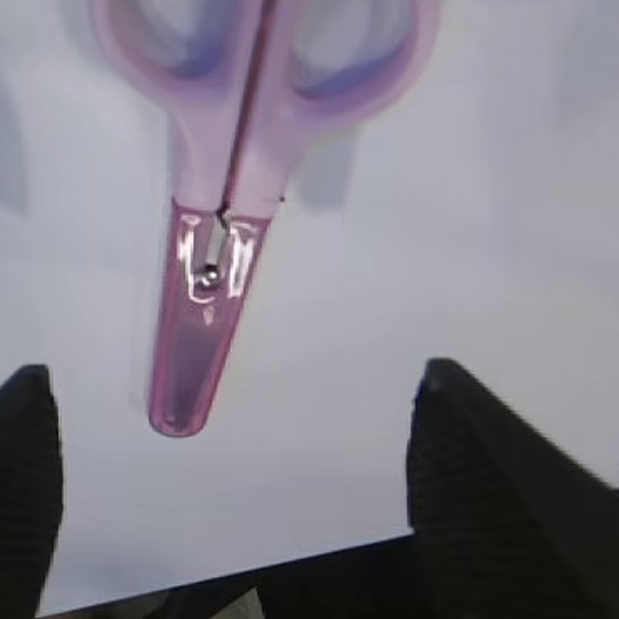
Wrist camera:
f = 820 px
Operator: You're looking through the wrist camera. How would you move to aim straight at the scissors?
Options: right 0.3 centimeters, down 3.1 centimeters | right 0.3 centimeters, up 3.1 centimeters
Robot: right 0.3 centimeters, up 3.1 centimeters
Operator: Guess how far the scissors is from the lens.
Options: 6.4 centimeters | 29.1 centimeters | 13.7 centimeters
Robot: 13.7 centimeters
